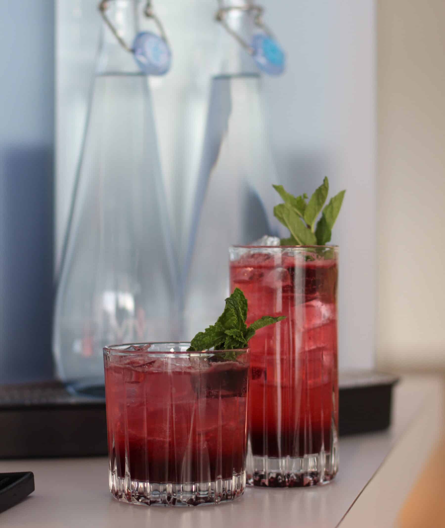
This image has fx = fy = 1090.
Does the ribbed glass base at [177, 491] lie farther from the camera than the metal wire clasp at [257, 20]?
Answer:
No.
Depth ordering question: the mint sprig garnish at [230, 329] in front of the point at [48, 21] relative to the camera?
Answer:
Yes.
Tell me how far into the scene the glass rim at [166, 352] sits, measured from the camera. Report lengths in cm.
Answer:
59.7
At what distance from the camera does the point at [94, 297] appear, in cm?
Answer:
84.1
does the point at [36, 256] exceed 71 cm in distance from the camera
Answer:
Yes.
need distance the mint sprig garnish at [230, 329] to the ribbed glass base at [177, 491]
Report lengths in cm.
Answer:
9.5
